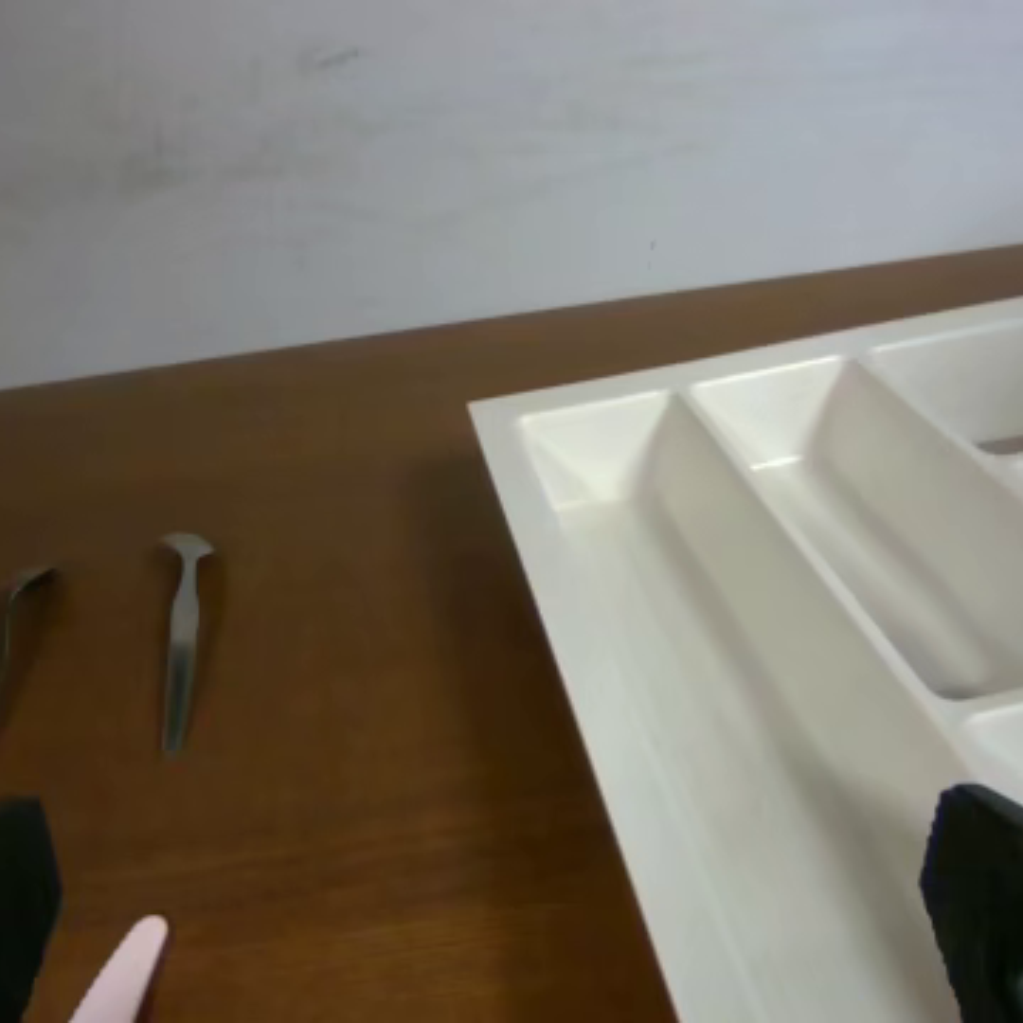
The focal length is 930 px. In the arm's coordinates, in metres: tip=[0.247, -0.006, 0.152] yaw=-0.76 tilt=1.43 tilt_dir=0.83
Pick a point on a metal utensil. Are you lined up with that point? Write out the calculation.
Metal utensil: pixel (183, 635)
Spot straight below the gripper: below the image
Gap right in the image ≈ -0.146 m
Gap up in the image ≈ 0.224 m
Image right, in the arm's axes = (cos(yaw), sin(yaw)) = (cos(-0.76), sin(-0.76)) = (0.725, -0.689)
Image up, in the arm's axes = (-sin(yaw), cos(yaw)) = (0.689, 0.725)
Move = gap right × image right + gap up × image up = -0.146 × (0.725, -0.689) + 0.224 × (0.689, 0.725) = (0.048, 0.263) m
Target = tip + move = (0.247, -0.006) + (0.048, 0.263) = (0.295, 0.257) m
Distance to move = √(0.048² + 0.263²) = 0.267 m
Lined up (within 0.02 m)? 0.267 ≥ 0.02, so no
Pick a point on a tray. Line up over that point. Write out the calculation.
Tray: pixel (865, 626)
Spot straight below the gripper: below the image
Gap right in the image ≈ 0.097 m
Gap up in the image ≈ 0.146 m
Image right, in the arm's axes = (cos(yaw), sin(yaw)) = (cos(-0.76), sin(-0.76)) = (0.725, -0.689)
Image up, in the arm's axes = (-sin(yaw), cos(yaw)) = (0.689, 0.725)
Move = gap right × image right + gap up × image up = 0.097 × (0.725, -0.689) + 0.146 × (0.689, 0.725) = (0.171, 0.039) m
Target = tip + move = (0.247, -0.006) + (0.171, 0.039) = (0.418, 0.033) m
Distance to move = √(0.171² + 0.039²) = 0.175 m
Lined up before the move (within 0.02 m)? 0.175 ≥ 0.02, so no
